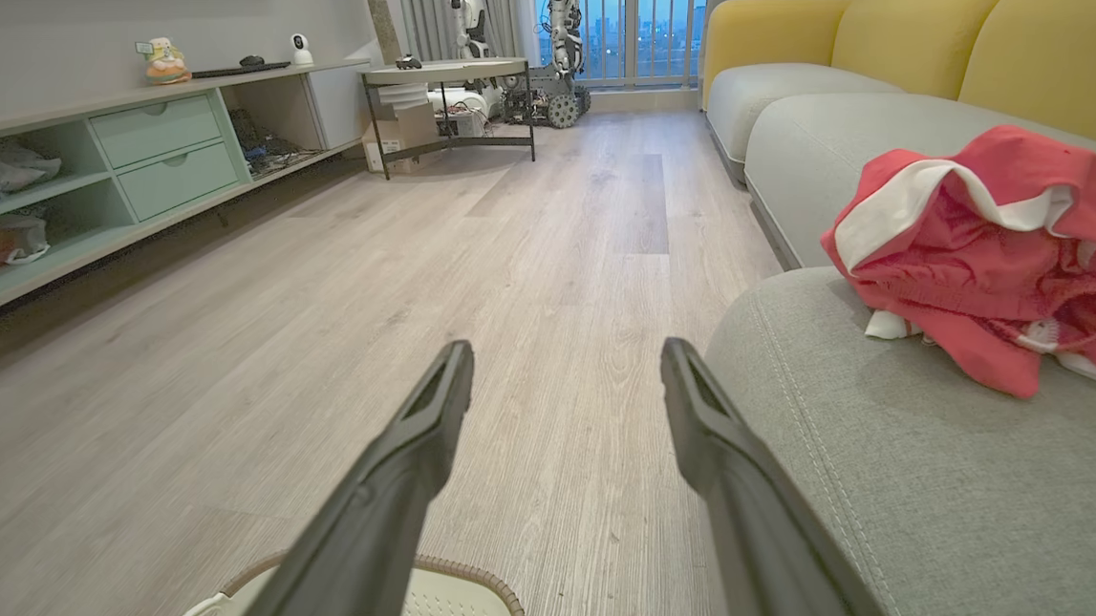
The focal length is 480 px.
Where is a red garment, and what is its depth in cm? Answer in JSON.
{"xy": [995, 243], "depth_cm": 30.4}
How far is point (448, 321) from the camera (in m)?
1.13
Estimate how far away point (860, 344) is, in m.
0.38
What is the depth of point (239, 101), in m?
2.10
